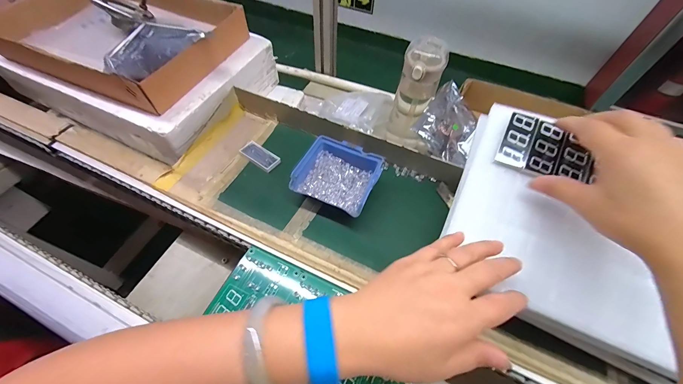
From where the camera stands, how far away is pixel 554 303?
0.27 m

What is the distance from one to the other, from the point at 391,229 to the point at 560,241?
0.613 ft

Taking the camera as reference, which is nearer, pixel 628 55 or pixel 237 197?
pixel 237 197

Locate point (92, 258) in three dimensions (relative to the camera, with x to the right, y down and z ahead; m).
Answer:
(-0.854, 0.226, 0.988)

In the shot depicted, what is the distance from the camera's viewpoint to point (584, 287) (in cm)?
26.4

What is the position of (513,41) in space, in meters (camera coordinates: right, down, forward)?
(1.102, -0.969, 1.854)

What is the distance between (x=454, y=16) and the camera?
1.88m

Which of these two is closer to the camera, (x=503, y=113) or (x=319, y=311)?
(x=319, y=311)

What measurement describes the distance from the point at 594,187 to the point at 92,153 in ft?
2.04

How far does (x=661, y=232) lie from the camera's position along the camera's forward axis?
0.623 ft

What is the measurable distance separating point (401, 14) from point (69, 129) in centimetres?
196.7

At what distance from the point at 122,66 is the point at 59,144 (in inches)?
7.32

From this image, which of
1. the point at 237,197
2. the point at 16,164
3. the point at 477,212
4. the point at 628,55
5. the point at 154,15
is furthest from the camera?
the point at 628,55

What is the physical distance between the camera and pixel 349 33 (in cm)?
201.2

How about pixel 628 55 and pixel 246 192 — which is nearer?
pixel 246 192

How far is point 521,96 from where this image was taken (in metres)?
0.58

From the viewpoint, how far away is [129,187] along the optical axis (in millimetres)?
429

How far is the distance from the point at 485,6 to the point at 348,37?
34.63 inches

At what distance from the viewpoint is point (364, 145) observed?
17.11 inches

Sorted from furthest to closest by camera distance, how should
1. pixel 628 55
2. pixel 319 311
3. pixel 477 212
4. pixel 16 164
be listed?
1. pixel 628 55
2. pixel 16 164
3. pixel 477 212
4. pixel 319 311

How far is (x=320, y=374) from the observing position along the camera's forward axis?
0.18 metres

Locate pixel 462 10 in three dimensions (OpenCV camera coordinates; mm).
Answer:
(774, -1159, 1846)

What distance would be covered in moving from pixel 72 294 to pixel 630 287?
56.6cm
